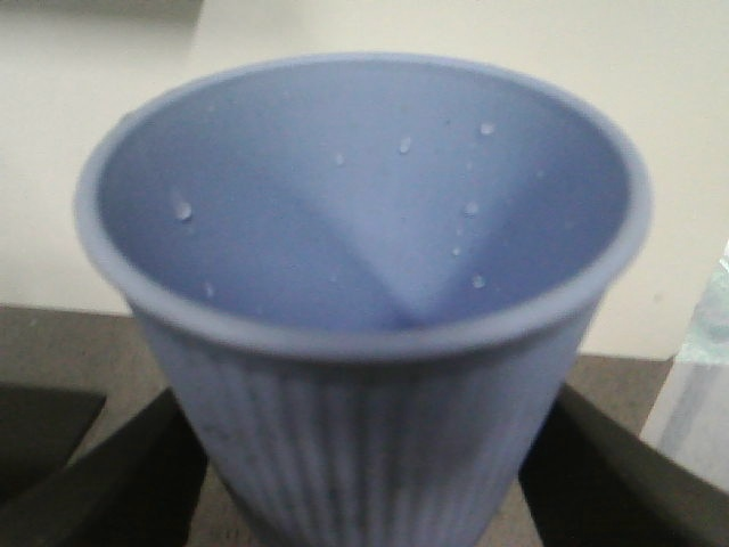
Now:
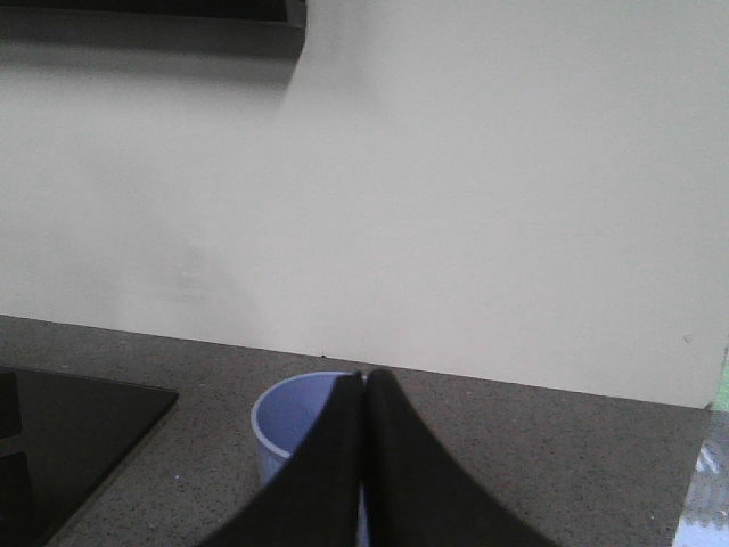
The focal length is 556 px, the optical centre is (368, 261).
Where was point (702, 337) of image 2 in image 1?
[672, 295]
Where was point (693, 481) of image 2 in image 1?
hidden
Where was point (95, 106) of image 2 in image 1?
out of view
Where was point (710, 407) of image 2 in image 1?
[672, 359]
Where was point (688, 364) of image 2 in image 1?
[655, 320]
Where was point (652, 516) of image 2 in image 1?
hidden
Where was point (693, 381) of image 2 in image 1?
[658, 335]
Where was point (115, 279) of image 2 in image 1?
[18, 247]
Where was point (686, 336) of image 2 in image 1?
[656, 294]
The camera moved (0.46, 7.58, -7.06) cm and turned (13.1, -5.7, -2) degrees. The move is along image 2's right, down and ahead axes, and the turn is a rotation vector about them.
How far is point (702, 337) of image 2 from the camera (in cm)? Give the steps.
Match in image 1: (672, 295)
Lens distortion: small
Without the rotation = (672, 295) rotated by (-13.1, 5.7, 2) degrees = (761, 447)
Shift in y = 447 − 337 = 110 px
Pixels from centre = 447 − 261 = 186 px
Depth = (focal length × move down − pixels from centre × move ahead) ÷ shift = (556 × 7.58 − 186 × (-7.06)) ÷ 110 = (4214.48 − (-1313.16)) ÷ 110 = 5527.64 ÷ 110 = 50.3 cm
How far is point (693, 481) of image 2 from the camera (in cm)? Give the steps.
Match in image 1: hidden, so can't triangulate
Estimated depth ≈ 41.5 cm
